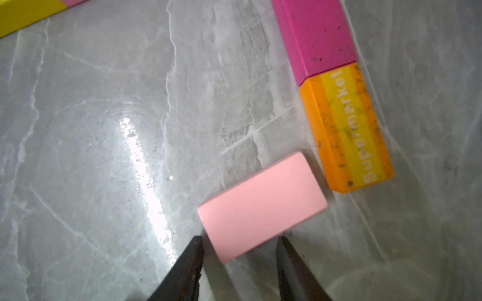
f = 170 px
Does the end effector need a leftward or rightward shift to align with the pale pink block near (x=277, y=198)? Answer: right
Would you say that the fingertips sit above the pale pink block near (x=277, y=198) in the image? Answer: no
